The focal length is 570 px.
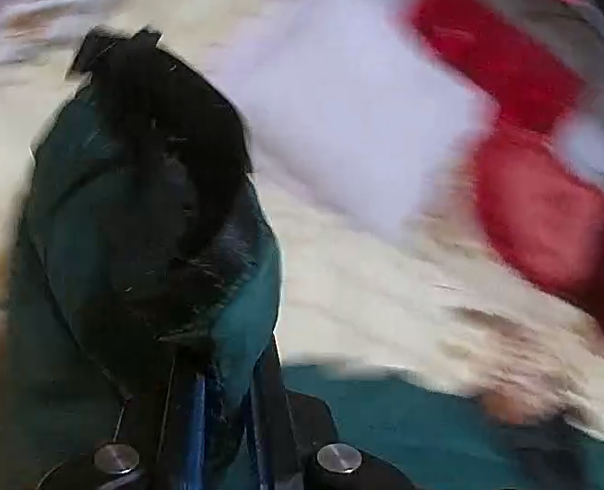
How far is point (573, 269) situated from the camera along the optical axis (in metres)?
1.145

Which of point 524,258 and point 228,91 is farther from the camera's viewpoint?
point 524,258

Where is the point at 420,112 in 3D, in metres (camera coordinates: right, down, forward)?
(0.176, -0.190, 0.807)

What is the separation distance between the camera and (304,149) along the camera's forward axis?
70.7 centimetres

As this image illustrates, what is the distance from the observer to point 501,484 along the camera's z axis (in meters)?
0.383

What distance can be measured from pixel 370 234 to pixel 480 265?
1.179ft

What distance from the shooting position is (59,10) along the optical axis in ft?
2.136

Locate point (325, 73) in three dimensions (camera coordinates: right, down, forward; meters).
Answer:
(0.035, -0.226, 0.731)

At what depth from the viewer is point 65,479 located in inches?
2.70

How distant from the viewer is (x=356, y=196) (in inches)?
29.09

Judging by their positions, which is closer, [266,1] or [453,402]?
[453,402]

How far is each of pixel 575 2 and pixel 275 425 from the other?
111.0 cm

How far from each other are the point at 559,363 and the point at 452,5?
0.708m

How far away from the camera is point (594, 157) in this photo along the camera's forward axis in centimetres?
122.6

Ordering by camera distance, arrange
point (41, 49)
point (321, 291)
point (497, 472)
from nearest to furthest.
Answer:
point (497, 472) < point (321, 291) < point (41, 49)

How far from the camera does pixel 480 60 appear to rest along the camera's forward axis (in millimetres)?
1102

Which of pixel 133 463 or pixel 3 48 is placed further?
pixel 3 48

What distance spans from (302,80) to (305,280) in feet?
0.979

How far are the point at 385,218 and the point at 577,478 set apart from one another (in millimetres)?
429

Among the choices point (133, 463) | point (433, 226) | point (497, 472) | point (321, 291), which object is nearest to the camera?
point (133, 463)

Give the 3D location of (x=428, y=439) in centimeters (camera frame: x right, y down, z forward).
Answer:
(9.1, 13.6, 37.6)

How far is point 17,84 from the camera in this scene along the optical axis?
1.650 feet

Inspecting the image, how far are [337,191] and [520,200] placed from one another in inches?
22.35
